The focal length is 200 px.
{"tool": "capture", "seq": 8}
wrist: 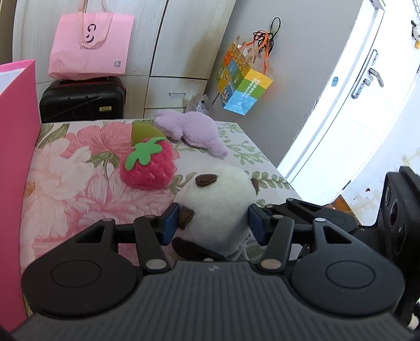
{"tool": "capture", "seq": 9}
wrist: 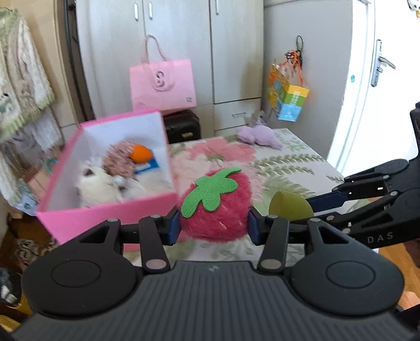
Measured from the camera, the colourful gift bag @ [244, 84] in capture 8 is 0.651 metres away.
